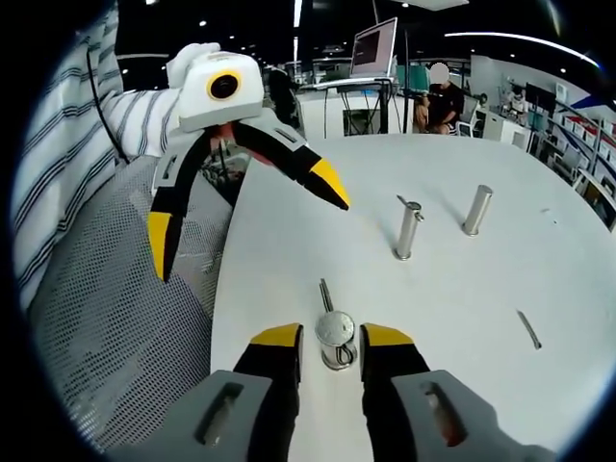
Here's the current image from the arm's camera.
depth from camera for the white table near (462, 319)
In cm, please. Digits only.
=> 13.9
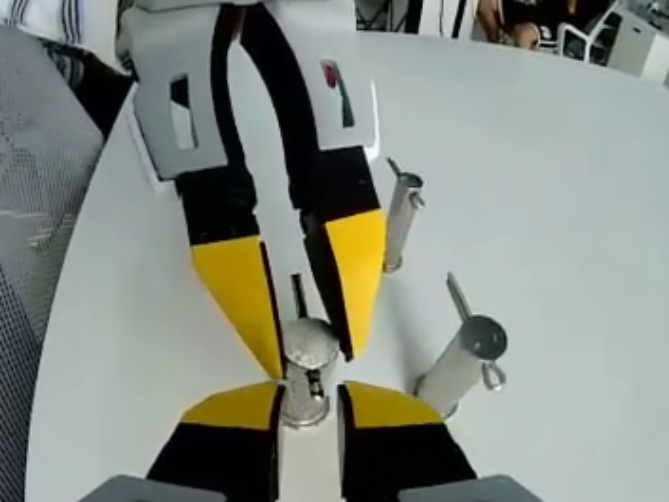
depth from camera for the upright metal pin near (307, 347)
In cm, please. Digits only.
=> 12.7
